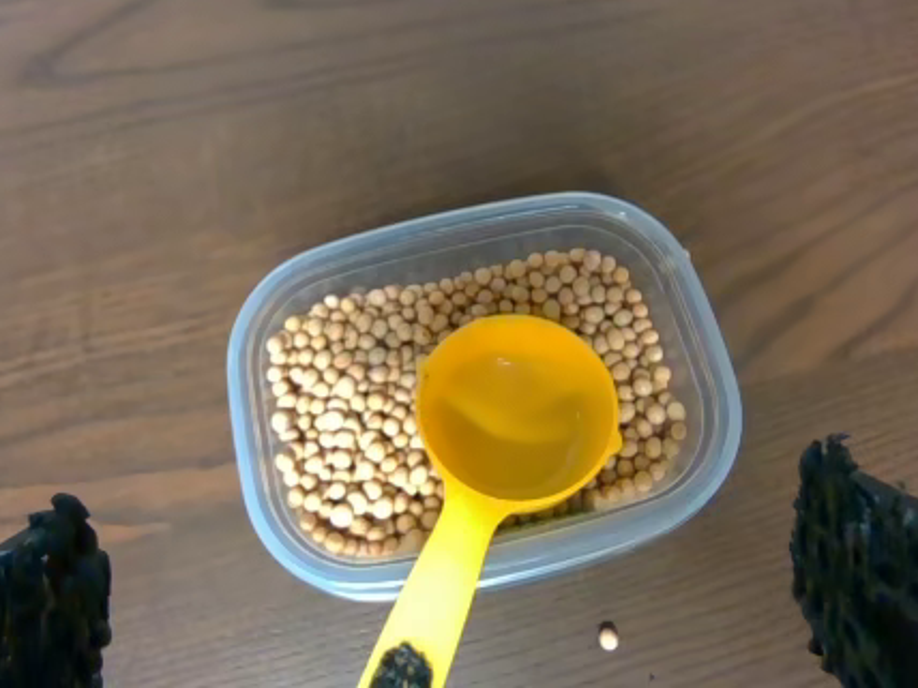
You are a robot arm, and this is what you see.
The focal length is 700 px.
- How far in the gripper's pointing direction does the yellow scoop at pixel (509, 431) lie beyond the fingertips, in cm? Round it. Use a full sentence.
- The fingertips would come level with the yellow scoop at pixel (509, 431) after a forward move of 12 cm.
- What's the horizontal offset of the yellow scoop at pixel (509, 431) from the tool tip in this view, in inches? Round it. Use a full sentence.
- The side offset from the fingertips to the yellow scoop at pixel (509, 431) works out to 1 in to the right.
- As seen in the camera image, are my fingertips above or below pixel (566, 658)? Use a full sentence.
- The fingertips appear above pixel (566, 658) in the camera image.
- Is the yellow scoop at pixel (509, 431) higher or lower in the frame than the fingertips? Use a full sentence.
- In the frame, the yellow scoop at pixel (509, 431) appears higher than the fingertips.
